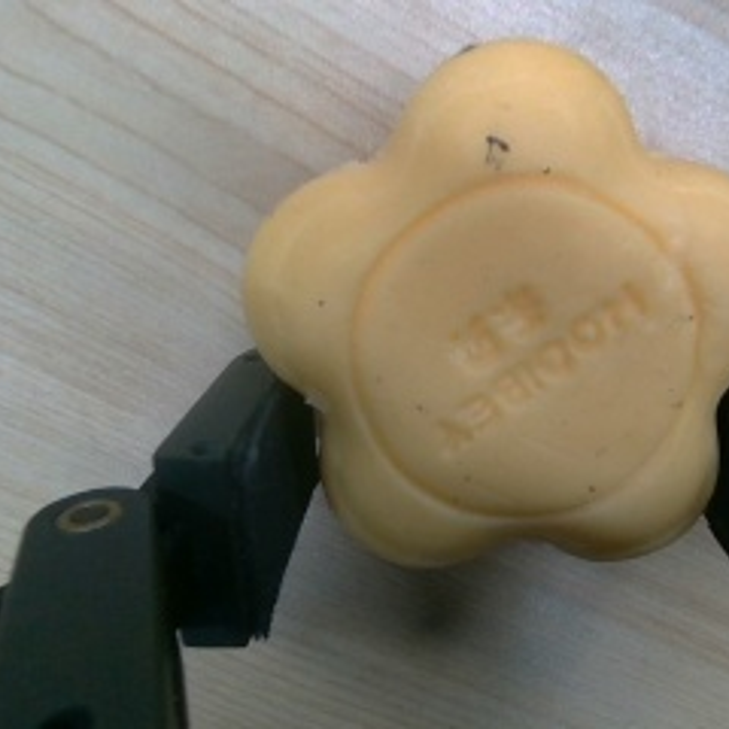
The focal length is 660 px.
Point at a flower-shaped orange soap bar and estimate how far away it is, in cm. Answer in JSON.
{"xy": [517, 287], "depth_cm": 6.8}
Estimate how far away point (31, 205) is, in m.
0.101
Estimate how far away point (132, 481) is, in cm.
11.4
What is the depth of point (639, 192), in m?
0.068
